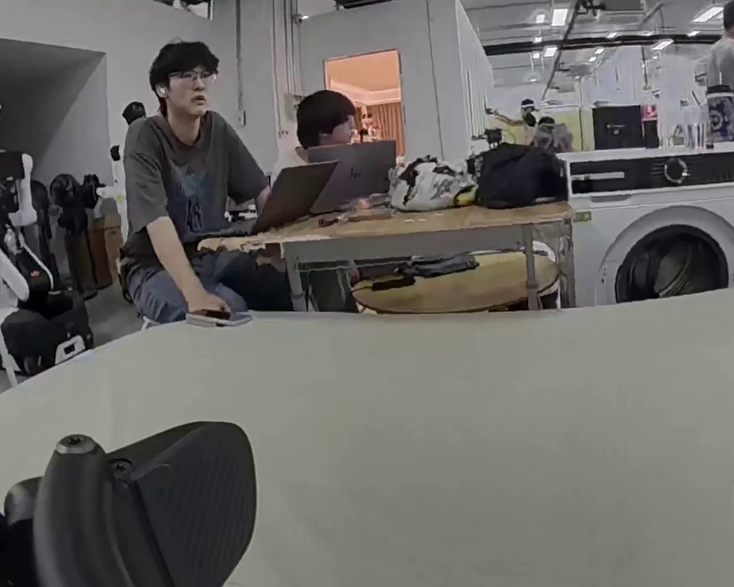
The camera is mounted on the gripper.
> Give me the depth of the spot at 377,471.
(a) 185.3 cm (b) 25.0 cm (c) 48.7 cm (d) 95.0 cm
c
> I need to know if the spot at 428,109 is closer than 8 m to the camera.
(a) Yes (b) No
a
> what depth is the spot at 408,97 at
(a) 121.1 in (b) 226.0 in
b
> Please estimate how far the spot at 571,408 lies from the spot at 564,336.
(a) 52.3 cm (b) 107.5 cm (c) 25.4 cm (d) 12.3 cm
c
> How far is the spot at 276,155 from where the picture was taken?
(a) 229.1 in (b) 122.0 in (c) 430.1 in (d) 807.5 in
a
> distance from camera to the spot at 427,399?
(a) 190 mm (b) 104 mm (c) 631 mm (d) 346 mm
c
